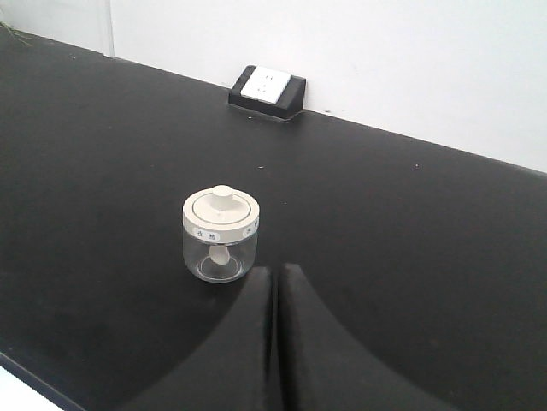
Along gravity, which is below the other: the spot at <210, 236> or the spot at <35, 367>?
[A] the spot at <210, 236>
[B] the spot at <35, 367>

B

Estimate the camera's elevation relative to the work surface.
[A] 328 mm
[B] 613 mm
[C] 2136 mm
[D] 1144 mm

A

